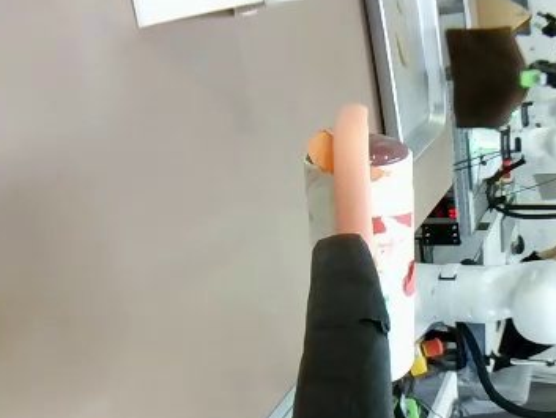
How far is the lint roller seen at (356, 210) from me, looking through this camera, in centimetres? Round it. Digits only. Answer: 19
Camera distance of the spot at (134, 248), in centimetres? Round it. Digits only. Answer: 37
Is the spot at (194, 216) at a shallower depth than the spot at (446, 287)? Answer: yes
